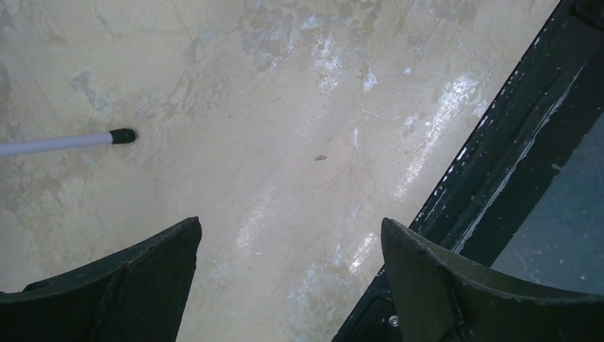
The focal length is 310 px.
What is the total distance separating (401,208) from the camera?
0.386m

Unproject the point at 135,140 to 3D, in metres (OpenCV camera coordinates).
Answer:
(-0.221, -0.043, 0.392)

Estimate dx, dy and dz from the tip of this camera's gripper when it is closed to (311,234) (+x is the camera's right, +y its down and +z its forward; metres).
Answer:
(0.014, 0.054, 0.245)

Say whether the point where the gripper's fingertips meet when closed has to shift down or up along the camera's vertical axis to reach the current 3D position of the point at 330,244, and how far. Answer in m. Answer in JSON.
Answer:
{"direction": "down", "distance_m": 0.067}

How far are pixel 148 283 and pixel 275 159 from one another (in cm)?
29.6

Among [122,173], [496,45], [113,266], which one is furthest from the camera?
[122,173]

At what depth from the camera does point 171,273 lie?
0.370 feet

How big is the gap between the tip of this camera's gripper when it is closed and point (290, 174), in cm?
24.2

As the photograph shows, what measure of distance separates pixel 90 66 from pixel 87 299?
1.393ft

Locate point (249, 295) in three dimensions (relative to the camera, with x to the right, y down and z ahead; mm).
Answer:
(-75, 160, 402)

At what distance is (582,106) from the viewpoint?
361mm

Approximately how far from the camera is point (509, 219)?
37.4 cm

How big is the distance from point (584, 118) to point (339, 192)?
30.5 cm

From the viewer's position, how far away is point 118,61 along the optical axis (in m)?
0.386

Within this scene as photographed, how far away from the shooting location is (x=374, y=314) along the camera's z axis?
389 mm

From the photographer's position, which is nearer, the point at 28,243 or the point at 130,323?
the point at 130,323

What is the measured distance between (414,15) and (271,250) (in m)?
0.343

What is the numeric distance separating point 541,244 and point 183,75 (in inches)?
19.44

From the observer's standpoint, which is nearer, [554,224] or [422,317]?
[422,317]

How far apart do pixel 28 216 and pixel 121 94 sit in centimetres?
20.8

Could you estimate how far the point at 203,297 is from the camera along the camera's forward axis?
0.404 m

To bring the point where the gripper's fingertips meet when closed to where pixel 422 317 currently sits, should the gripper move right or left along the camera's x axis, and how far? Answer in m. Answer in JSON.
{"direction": "right", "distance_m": 0.045}

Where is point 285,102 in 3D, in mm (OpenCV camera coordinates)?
(-26, -88, 382)

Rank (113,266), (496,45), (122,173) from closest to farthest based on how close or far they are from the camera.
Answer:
(113,266) < (496,45) < (122,173)

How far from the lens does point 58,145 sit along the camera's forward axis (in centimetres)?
33.1

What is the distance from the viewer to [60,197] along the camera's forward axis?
0.401 metres

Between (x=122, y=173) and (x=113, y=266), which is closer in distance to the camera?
(x=113, y=266)
